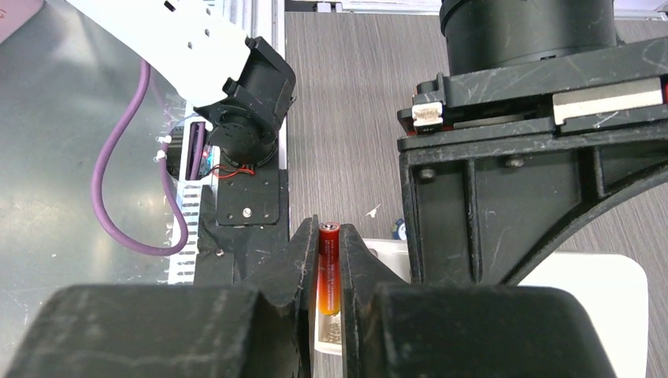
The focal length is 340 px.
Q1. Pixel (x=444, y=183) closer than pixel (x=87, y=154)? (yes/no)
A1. Yes

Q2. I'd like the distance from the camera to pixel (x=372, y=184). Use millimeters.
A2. Estimated at 424 millimetres.

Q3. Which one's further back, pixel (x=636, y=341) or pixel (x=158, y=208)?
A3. Pixel (x=158, y=208), I'd say.

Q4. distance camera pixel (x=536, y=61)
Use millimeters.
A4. Estimated at 102 millimetres.

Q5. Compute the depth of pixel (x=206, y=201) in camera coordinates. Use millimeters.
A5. Approximately 388 millimetres.

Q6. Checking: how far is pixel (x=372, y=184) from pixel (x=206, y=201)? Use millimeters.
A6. Roughly 197 millimetres in a straight line.

